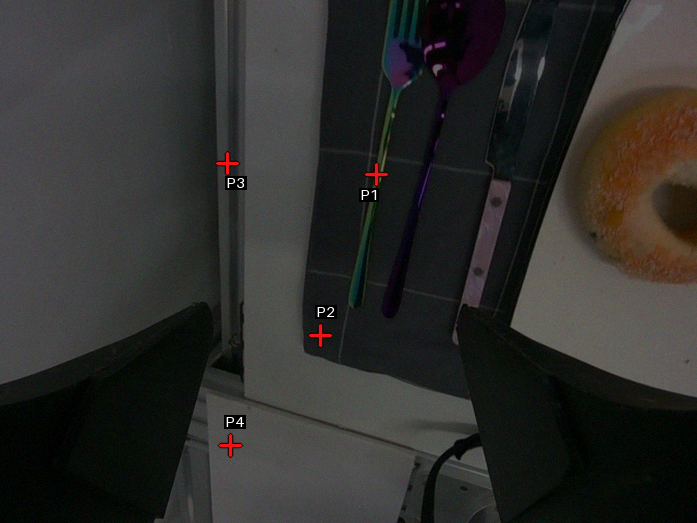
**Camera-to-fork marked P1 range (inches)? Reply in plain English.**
Its depth is about 10.4 inches.

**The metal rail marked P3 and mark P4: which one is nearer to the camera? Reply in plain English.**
The closer one is the metal rail marked P3.

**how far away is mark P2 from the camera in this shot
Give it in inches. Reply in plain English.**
Its depth is about 12.8 inches.

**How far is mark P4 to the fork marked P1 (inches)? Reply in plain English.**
Around 12.0 inches.

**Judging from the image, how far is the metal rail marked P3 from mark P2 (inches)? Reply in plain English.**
My estimate is 6.0 inches.

